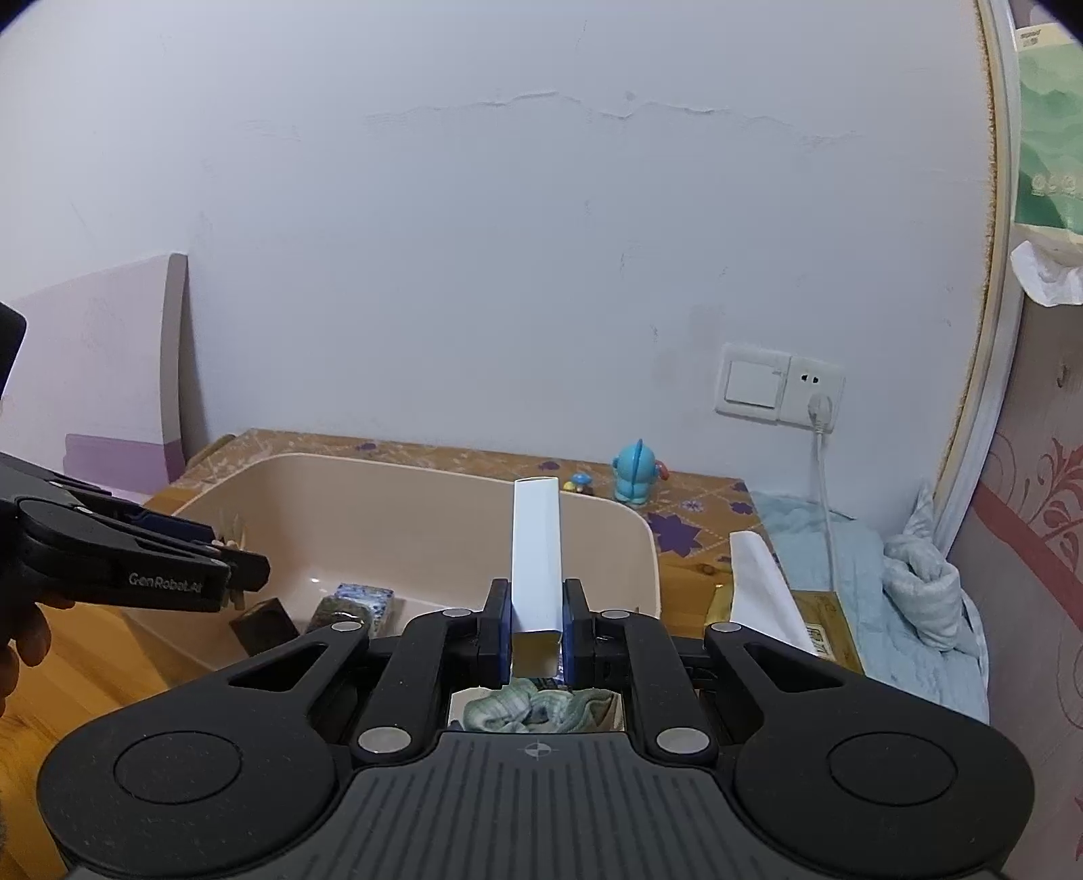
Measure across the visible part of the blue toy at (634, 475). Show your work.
Real span ≈ 5.3 cm
Endpoints: (615, 458), (650, 489)
Apparent span = sqrt((650 - 615)^2 + (489 - 458)^2) = 47 px
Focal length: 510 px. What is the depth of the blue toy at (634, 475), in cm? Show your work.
Depth = focal length * real span / apparent span = 510 * 5.3 / 47 = 57.5 cm
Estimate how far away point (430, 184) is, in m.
0.526
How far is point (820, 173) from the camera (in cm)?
45.6
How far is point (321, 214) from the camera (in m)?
0.552
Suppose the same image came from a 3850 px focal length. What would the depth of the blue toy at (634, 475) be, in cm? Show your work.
Depth = focal length * real span / apparent span = 3850 * 5.3 / 47 = 434.1 cm
